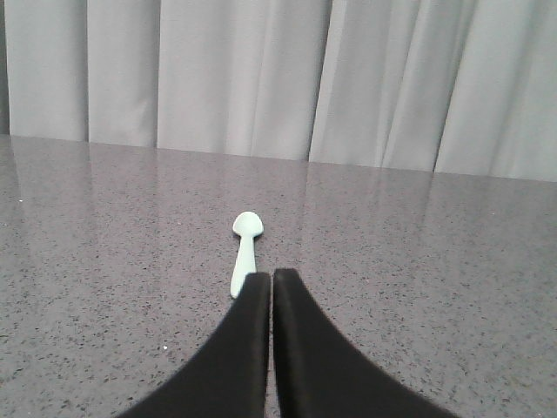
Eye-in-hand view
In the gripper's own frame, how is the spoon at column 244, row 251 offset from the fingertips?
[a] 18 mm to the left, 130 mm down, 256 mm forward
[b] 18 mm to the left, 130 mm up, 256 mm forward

a

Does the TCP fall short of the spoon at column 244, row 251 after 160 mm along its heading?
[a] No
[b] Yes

b

